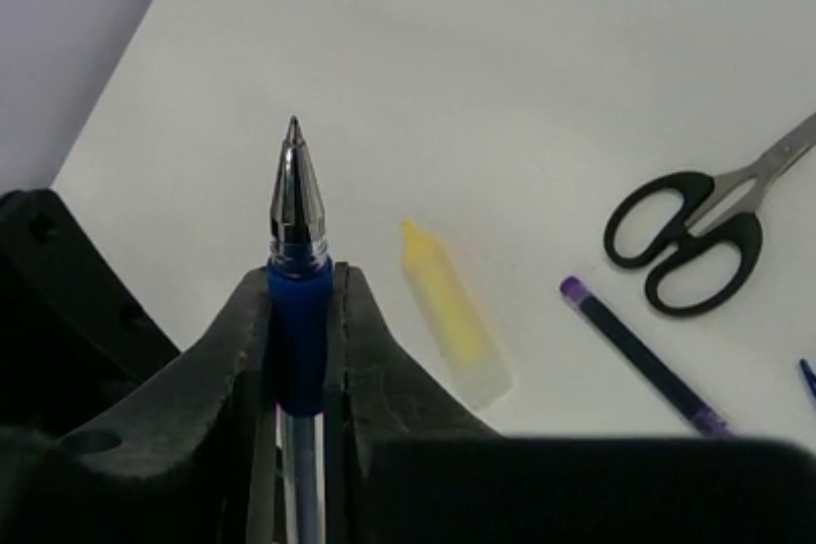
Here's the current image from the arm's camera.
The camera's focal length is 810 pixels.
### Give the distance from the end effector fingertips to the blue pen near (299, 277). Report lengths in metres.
About 0.022 m from the blue pen near (299, 277).

